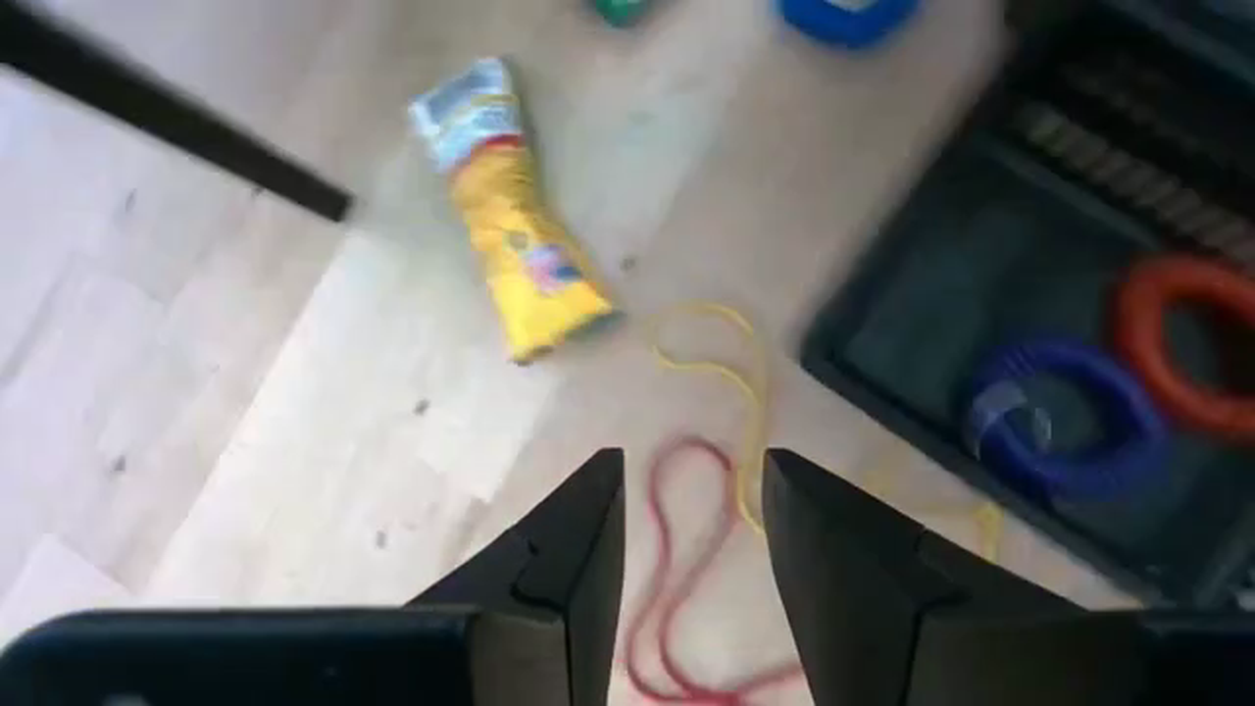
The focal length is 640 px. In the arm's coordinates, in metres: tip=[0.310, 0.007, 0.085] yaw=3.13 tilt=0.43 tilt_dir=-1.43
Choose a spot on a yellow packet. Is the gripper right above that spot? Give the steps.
Yellow packet: at (514, 220)
Where the gripper would land: (685, 440)
Offset right in the picture ≈ -0.050 m
Offset up in the picture ≈ 0.065 m
Picture right, in the arm's axes = (cos(yaw), sin(yaw)) = (cos(3.13), sin(3.13)) = (-1.000, 0.012)
Picture up, in the arm's axes = (-sin(yaw), cos(yaw)) = (-0.012, -1.000)
Move = offset right × picture right + offset up × picture up = -0.050 × (-1.000, 0.012) + 0.065 × (-0.012, -1.000) = (0.049, -0.066) m
Target = tip + move = (0.310, 0.007) + (0.049, -0.066) = (0.359, -0.059) m
Distance to move = √(0.049² + (-0.066)²) = 0.082 m
Lined up (within 0.02 m)? 0.082 ≥ 0.02, so no
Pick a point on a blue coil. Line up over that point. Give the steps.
Blue coil: at (1057, 414)
Where the gripper would land: (685, 440)
Offset right in the picture ≈ 0.111 m
Offset up in the picture ≈ 0.008 m
Picture right, in the arm's axes = (cos(yaw), sin(yaw)) = (cos(3.13), sin(3.13)) = (-1.000, 0.012)
Picture up, in the arm's axes = (-sin(yaw), cos(yaw)) = (-0.012, -1.000)
Move = offset right × picture right + offset up × picture up = 0.111 × (-1.000, 0.012) + 0.008 × (-0.012, -1.000) = (-0.111, -0.007) m
Target = tip + move = (0.310, 0.007) + (-0.111, -0.007) = (0.199, 0.000) m
Distance to move = √((-0.111)² + (-0.007)²) = 0.111 m
Lined up before the move (within 0.02 m)? 0.111 ≥ 0.02, so no
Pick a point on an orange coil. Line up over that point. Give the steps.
Orange coil: at (1191, 334)
Where the gripper would land: (685, 440)
Offset right in the picture ≈ 0.148 m
Offset up in the picture ≈ 0.032 m
Picture right, in the arm's axes = (cos(yaw), sin(yaw)) = (cos(3.13), sin(3.13)) = (-1.000, 0.012)
Picture up, in the arm's axes = (-sin(yaw), cos(yaw)) = (-0.012, -1.000)
Move = offset right × picture right + offset up × picture up = 0.148 × (-1.000, 0.012) + 0.032 × (-0.012, -1.000) = (-0.148, -0.030) m
Target = tip + move = (0.310, 0.007) + (-0.148, -0.030) = (0.162, -0.023) m
Distance to move = √((-0.148)² + (-0.030)²) = 0.151 m
Lined up before the move (within 0.02 m)? 0.151 ≥ 0.02, so no
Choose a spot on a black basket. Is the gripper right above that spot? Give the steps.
Black basket: at (920, 275)
Where the gripper would land: (685, 440)
Offset right in the picture ≈ 0.072 m
Offset up in the picture ≈ 0.052 m
Picture right, in the arm's axes = (cos(yaw), sin(yaw)) = (cos(3.13), sin(3.13)) = (-1.000, 0.012)
Picture up, in the arm's axes = (-sin(yaw), cos(yaw)) = (-0.012, -1.000)
Move = offset right × picture right + offset up × picture up = 0.072 × (-1.000, 0.012) + 0.052 × (-0.012, -1.000) = (-0.073, -0.051) m
Target = tip + move = (0.310, 0.007) + (-0.073, -0.051) = (0.237, -0.044) m
Distance to move = √((-0.073)² + (-0.051)²) = 0.089 m
Lined up (within 0.02 m)? 0.089 ≥ 0.02, so no
